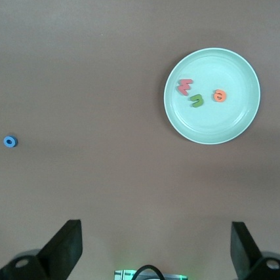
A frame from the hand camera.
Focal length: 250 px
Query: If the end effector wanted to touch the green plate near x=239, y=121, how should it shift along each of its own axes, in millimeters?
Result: right by 153 mm, then up by 43 mm, then forward by 390 mm
